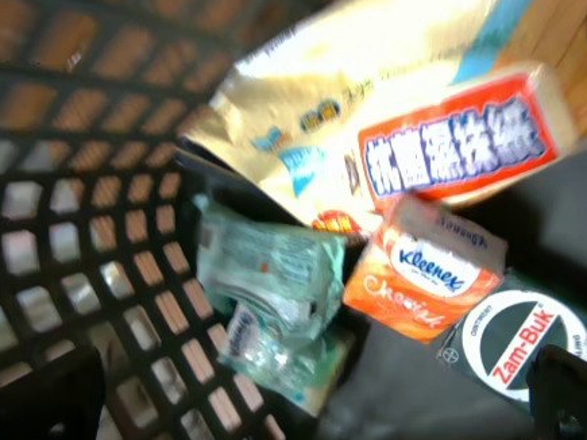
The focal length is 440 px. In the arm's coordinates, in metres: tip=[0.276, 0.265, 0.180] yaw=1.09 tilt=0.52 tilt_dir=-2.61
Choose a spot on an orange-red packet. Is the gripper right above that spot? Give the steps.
Orange-red packet: pixel (432, 263)
Going straight down, the gripper lands at: (417, 256)
Offset right in the image: about 0.006 m
Offset up in the image: about -0.003 m
Image right, in the arm's axes = (cos(yaw), sin(yaw)) = (cos(1.09), sin(1.09)) = (0.462, 0.887)
Image up, in the arm's axes = (-sin(yaw), cos(yaw)) = (-0.887, 0.462)
Move = offset right * image right + offset up * image up = 0.006 * (0.462, 0.887) + (-0.003) * (-0.887, 0.462) = (0.005, 0.004) m
Goal = tip + move = (0.276, 0.265) + (0.005, 0.004) = (0.281, 0.269) m
Distance to move = sqrt(0.005^2 + 0.004^2) = 0.006 m
Lined up (within 0.02 m)? 0.006 < 0.02, so yes
